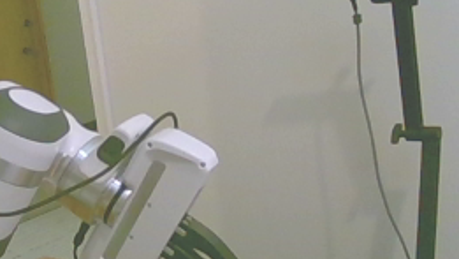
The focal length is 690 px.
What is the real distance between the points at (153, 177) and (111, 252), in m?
0.11
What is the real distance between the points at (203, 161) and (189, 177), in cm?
2.2
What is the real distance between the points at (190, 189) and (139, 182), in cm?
5.7
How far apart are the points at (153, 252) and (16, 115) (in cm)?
20.9
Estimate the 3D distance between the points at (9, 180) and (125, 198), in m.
0.13
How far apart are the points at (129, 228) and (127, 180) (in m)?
0.06
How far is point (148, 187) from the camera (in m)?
0.71
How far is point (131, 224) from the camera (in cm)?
73.1
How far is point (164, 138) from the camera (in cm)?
68.1
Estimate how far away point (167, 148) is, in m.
0.68
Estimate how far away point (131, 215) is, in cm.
73.0
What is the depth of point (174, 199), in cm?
69.9
